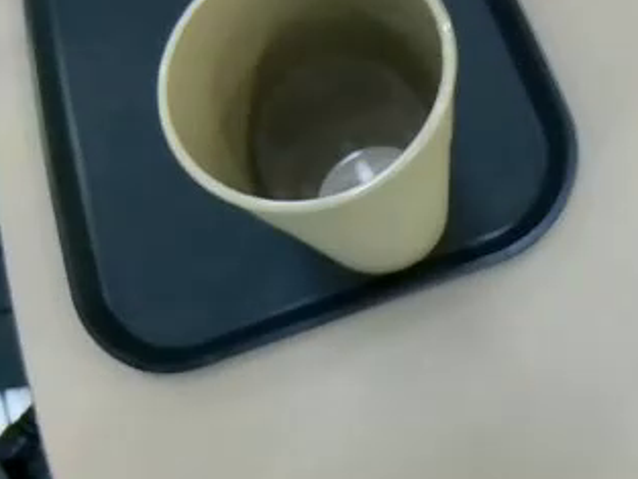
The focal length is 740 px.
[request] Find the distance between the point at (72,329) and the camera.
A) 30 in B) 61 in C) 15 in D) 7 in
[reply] C) 15 in
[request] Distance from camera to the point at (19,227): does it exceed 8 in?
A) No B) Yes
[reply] B) Yes
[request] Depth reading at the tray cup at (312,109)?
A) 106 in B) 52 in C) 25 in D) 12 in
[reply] D) 12 in
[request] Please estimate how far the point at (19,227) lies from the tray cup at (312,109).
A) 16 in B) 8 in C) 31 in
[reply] B) 8 in
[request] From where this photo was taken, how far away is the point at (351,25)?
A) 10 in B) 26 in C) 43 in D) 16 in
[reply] A) 10 in
